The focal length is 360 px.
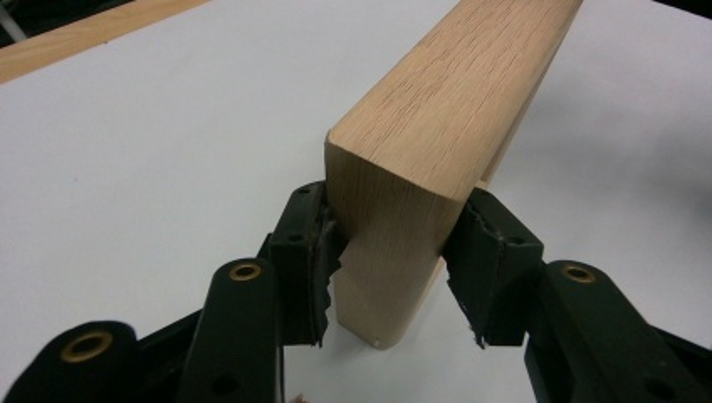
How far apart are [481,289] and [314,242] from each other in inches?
1.44

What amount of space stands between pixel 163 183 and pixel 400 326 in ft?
0.551

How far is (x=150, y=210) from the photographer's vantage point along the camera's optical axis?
20.7 centimetres

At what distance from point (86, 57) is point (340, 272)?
30.6cm

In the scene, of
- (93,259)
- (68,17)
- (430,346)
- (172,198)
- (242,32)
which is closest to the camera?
(430,346)

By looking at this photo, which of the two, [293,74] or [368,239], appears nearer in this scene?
[368,239]

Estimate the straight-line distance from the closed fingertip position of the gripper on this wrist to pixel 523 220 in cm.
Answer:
12.9

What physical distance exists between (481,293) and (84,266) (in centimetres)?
20.0

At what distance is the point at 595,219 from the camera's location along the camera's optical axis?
8.26 inches

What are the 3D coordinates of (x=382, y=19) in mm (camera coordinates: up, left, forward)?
(166, -25, 331)

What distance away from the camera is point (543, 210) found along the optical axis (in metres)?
0.212

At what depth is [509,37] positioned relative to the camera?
0.100 meters

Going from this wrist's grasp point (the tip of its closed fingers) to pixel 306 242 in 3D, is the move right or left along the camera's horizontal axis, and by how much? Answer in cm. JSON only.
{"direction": "left", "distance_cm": 2.0}

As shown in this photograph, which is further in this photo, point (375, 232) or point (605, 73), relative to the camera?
point (605, 73)

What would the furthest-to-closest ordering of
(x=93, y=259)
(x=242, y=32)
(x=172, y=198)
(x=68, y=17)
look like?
1. (x=68, y=17)
2. (x=242, y=32)
3. (x=172, y=198)
4. (x=93, y=259)

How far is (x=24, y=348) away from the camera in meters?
0.163

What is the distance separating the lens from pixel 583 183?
0.738 feet

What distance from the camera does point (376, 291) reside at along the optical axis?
108 mm

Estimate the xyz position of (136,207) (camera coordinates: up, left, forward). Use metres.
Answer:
(-0.004, 0.125, 0.208)

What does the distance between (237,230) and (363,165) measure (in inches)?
5.64

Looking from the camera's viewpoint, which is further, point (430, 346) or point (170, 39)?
point (170, 39)

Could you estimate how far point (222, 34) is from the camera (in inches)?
12.35

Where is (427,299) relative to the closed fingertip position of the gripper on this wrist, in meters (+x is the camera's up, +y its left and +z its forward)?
(-0.042, -0.025, 0.067)

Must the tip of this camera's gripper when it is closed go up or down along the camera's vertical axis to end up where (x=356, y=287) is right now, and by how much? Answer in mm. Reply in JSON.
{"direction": "down", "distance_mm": 21}

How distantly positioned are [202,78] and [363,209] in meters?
0.247

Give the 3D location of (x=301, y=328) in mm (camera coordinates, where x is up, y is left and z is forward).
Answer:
(-27, 11, 77)

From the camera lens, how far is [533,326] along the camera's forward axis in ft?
0.236
